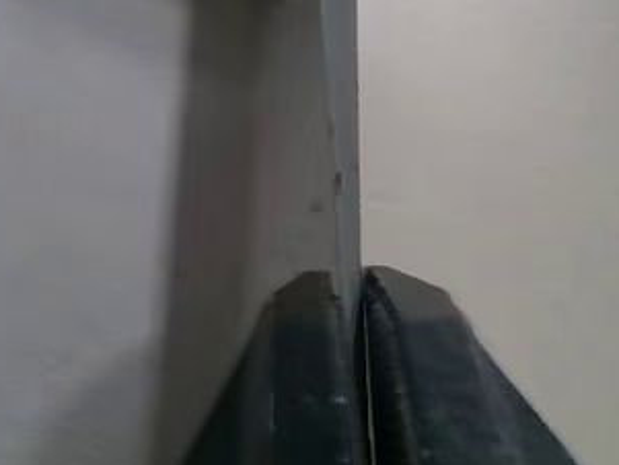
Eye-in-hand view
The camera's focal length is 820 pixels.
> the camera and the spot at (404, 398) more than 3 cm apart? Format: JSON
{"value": true}
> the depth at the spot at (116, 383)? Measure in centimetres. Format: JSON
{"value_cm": 10.5}
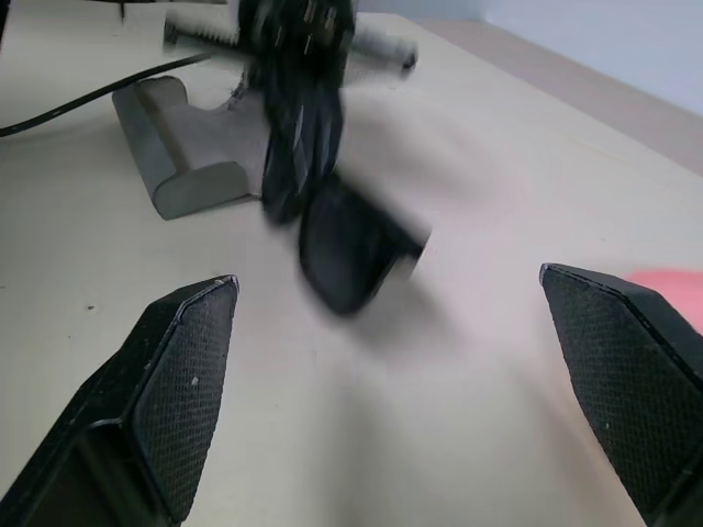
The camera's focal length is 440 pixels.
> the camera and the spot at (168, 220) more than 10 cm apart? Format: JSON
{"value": true}
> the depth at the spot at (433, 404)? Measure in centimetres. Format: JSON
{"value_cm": 19.8}
